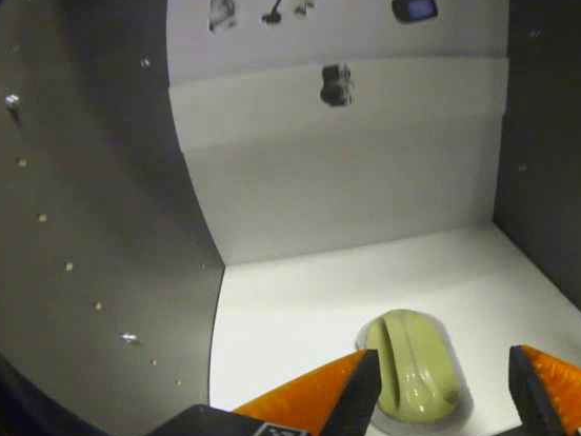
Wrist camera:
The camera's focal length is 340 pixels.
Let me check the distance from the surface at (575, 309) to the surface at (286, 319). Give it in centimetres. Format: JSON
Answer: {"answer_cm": 28.3}
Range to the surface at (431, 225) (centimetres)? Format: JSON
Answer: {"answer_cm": 39.3}
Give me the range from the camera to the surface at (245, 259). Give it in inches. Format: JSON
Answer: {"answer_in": 16.7}
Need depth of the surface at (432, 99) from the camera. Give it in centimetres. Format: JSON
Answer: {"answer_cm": 31.0}
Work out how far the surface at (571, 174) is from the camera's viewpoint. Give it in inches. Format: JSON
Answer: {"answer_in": 8.3}
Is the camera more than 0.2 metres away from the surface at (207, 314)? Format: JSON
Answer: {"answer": true}
